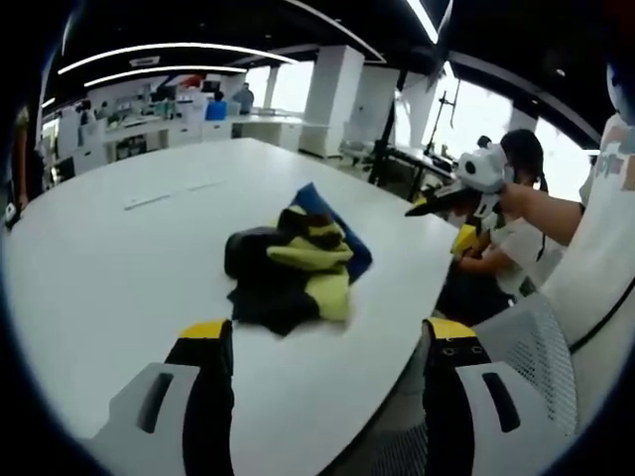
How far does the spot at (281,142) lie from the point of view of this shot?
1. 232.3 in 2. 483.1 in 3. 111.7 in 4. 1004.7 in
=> 3
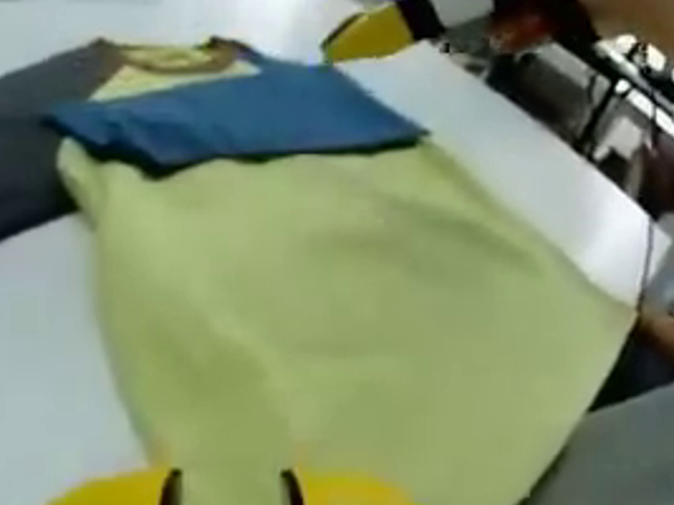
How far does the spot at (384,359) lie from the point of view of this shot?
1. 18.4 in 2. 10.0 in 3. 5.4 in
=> 2
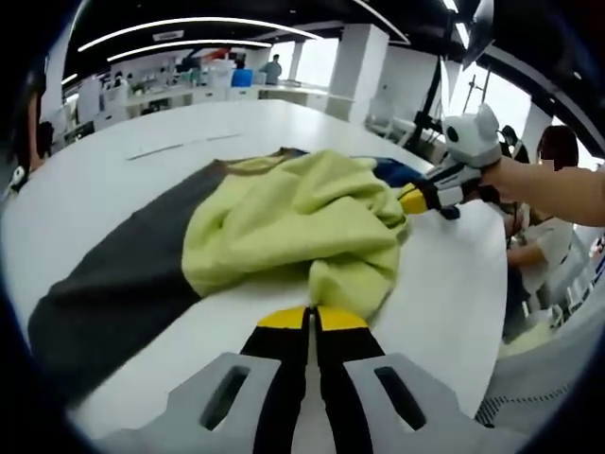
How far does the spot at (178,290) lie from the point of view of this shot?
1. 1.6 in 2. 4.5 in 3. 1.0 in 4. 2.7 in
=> 2
